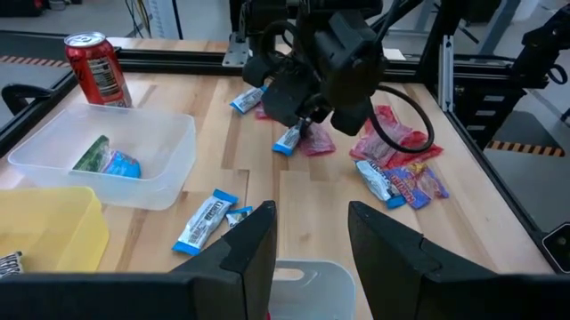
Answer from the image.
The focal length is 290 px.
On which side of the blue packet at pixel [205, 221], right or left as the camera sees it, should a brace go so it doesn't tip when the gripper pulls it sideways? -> right
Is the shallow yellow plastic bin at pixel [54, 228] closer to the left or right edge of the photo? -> left
